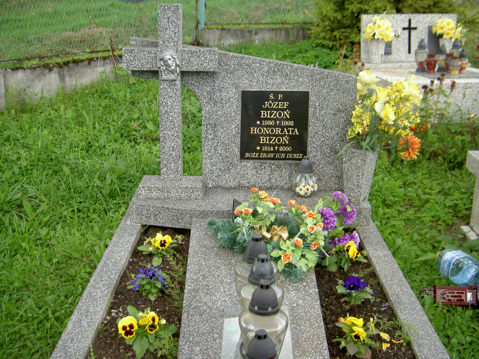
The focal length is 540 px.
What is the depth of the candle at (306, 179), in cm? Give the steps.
Edges: (304, 156), (309, 196)
Actual size: about 20.8 cm
Size in the image = sqrt((309 - 304)^2 + (196 - 156)^2) = 40 px
Depth = focal length * actual size / size in the image = 540 * 20.8 / 40 = 280.8 cm
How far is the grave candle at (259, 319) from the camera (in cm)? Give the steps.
Edges: (267, 280), (243, 356)
Actual size: about 21.1 cm
Size in the image = sqrt((267 - 243)^2 + (356 - 280)^2) = 80 px
Depth = focal length * actual size / size in the image = 540 * 21.1 / 80 = 142.4 cm
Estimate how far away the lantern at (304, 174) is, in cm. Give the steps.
Edges: (304, 156), (309, 196)
Actual size: about 20.8 cm
Size in the image = sqrt((309 - 304)^2 + (196 - 156)^2) = 40 px
Depth = focal length * actual size / size in the image = 540 * 20.8 / 40 = 280.8 cm
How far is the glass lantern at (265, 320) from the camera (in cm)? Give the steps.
Edges: (266, 279), (243, 357)
Actual size: about 21.1 cm
Size in the image = sqrt((266 - 243)^2 + (357 - 279)^2) = 81 px
Depth = focal length * actual size / size in the image = 540 * 21.1 / 81 = 140.7 cm
